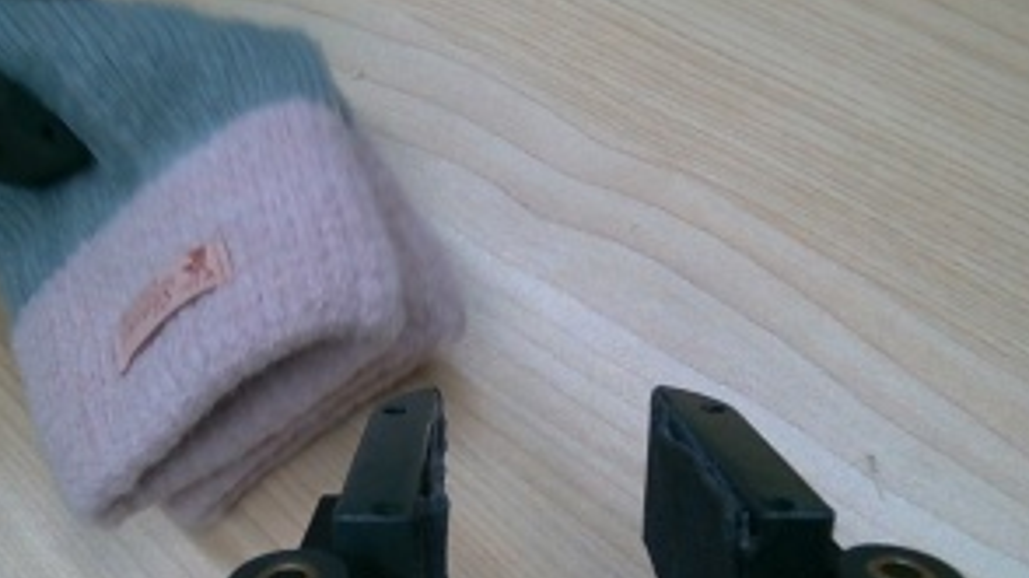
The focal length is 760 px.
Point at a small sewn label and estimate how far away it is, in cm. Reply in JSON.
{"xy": [197, 274], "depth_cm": 14.9}
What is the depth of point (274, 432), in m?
0.158
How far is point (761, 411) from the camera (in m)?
0.166
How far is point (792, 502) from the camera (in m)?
0.071
